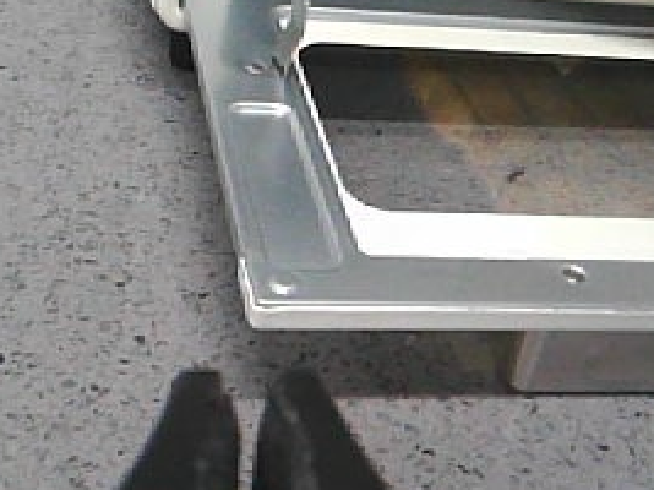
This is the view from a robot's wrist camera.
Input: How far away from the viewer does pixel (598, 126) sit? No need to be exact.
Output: ~17 inches.
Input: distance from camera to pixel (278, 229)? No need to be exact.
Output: ~12 inches.
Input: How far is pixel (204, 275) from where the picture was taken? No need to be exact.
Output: ~13 inches.
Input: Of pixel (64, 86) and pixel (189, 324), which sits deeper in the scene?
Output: Pixel (64, 86).
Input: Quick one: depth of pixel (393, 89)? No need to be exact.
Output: ~17 inches.
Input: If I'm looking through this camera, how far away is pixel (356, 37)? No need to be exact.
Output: ~15 inches.
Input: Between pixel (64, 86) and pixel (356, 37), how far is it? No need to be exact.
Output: ~4 inches.
